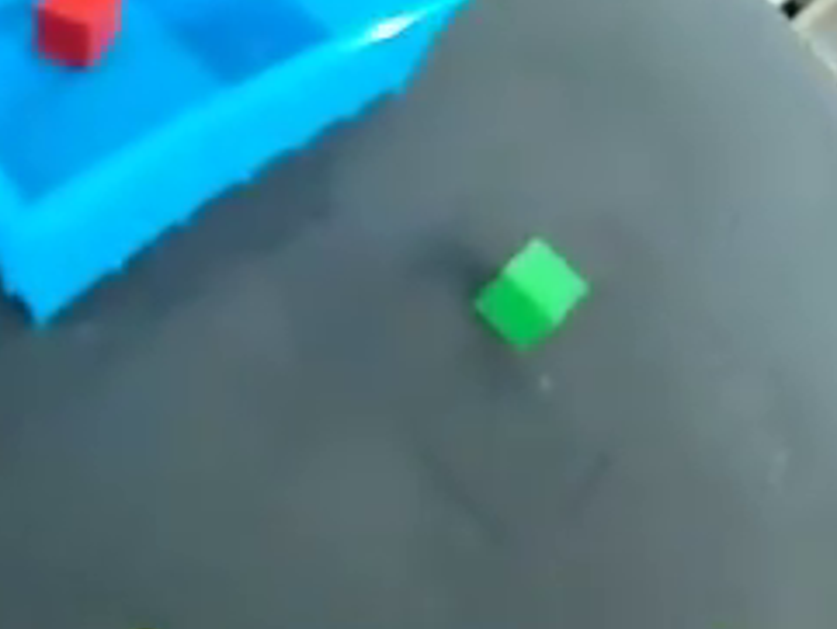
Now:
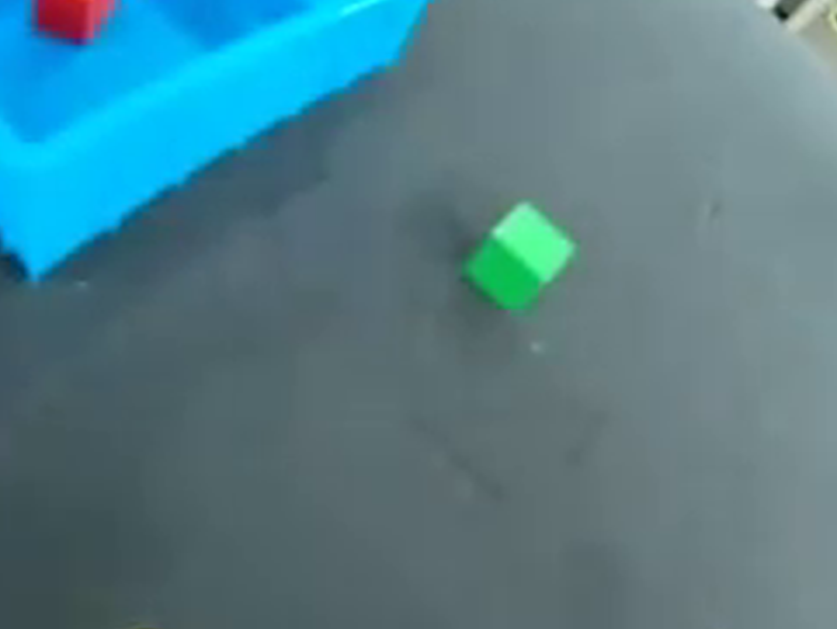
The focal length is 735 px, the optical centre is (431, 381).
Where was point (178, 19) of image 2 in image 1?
[183, 42]
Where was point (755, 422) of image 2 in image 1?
[760, 452]
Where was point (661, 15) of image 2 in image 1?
[675, 27]
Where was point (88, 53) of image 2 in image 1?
[91, 81]
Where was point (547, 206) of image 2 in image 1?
[559, 242]
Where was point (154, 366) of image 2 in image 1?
[161, 409]
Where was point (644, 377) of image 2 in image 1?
[650, 410]
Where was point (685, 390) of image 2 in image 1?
[692, 422]
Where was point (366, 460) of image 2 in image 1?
[372, 502]
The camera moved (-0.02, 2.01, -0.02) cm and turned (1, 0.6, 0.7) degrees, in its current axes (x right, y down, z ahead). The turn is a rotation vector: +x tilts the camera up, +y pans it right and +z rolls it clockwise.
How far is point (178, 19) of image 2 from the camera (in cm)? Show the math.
Same point in image 1: (183, 42)
Lens distortion: too large to triangulate
Depth ≈ 30.9 cm
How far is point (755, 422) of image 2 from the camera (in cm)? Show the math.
Same point in image 1: (760, 452)
Lens distortion: too large to triangulate
Depth ≈ 36.4 cm
